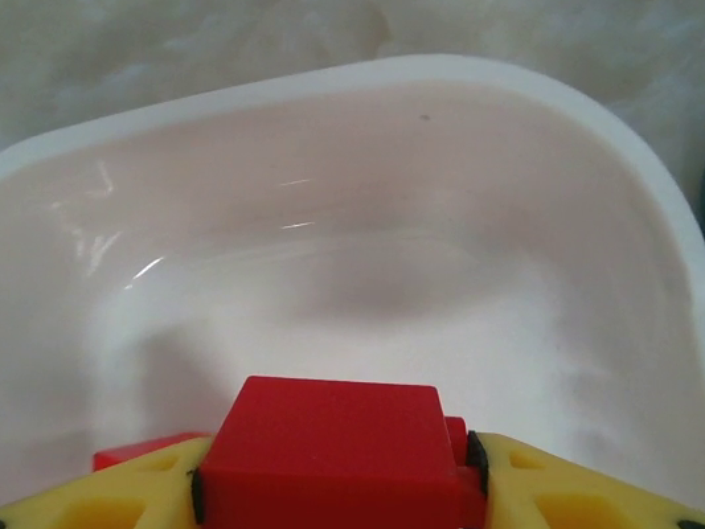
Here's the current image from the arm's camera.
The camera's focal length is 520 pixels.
Give the 3D distance separating the spot at (70, 94) and the spot at (70, 27). I need it in cm. Reply in plain English. distance from the spot at (70, 94) to the spot at (70, 27) is roughly 2.5 centimetres
Estimate depth: the red lego at pixel (328, 476). I need it in cm. Reply in plain English. The camera sees the red lego at pixel (328, 476) at a depth of 7.6 centimetres.
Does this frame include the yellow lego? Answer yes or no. No
Locate the white tub and estimate the distance from the camera (cm). (314, 85), 10.0 centimetres
i need the depth for the spot at (40, 368)
I need it in cm. Reply in plain English. Measured from the camera, the spot at (40, 368) is 13.6 centimetres away.
